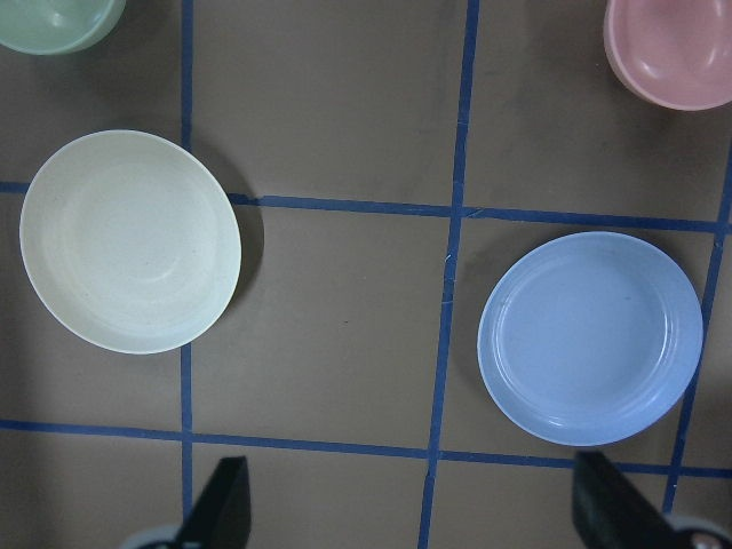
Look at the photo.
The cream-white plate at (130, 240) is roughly 8 in across.
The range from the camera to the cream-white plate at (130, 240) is 19 in.
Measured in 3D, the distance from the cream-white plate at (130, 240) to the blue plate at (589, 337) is 17 in.
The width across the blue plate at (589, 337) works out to 8 in.
